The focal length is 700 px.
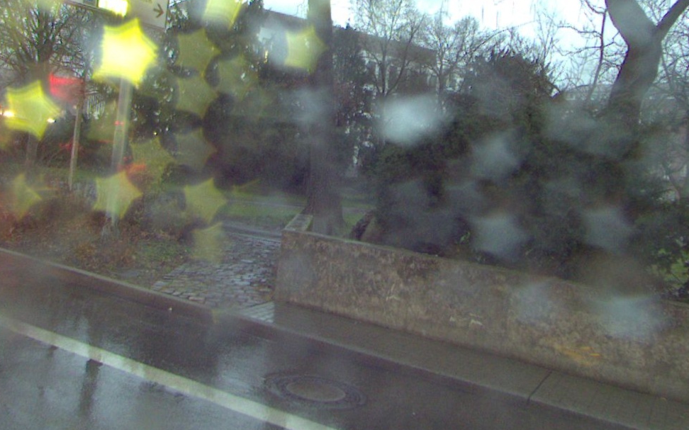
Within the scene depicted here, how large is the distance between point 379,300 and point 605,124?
3.16 metres

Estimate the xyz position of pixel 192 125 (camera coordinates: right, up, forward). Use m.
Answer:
(-6.58, 3.74, 29.75)

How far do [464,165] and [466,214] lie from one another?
1.80 feet

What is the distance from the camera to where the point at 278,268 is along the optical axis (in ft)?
31.2

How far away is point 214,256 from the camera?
415 inches

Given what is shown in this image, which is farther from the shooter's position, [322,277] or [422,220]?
[422,220]

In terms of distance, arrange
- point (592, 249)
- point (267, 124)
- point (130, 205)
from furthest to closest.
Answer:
point (267, 124) → point (130, 205) → point (592, 249)

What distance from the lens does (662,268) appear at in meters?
7.56

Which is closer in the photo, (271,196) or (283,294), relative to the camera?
(283,294)

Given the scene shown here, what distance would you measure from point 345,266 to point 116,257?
3.22 meters

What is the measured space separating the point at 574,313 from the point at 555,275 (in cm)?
125

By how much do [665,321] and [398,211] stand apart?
3640mm

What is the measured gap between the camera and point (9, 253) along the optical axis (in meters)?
8.80

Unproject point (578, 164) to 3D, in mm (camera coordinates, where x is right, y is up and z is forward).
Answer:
(2535, 532, 7757)

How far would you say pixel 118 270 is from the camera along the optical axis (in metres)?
8.68

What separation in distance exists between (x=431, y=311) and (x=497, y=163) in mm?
2060

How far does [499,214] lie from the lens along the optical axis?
7.87m

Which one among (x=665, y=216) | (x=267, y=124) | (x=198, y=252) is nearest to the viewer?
(x=665, y=216)

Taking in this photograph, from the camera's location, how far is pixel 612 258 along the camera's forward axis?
7315 millimetres

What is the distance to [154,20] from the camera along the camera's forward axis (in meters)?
10.1

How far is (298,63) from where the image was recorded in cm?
4237

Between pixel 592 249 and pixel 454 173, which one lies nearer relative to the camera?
pixel 592 249

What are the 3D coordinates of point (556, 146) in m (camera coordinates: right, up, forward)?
(2.26, 0.71, 7.64)
